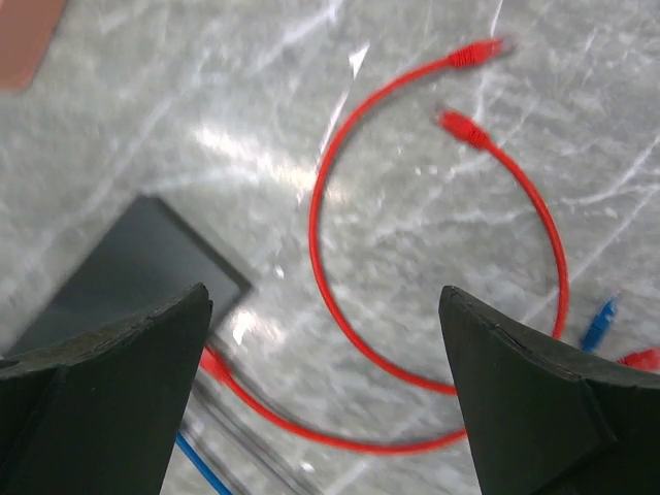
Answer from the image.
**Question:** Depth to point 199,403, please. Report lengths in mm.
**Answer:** 301 mm

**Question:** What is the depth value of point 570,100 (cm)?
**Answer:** 27.3 cm

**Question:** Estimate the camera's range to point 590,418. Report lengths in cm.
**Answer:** 6.1 cm

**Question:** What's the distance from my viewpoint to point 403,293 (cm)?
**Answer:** 28.6 cm

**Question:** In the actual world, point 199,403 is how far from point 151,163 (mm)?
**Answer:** 183 mm

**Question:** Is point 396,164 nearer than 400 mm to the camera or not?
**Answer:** yep

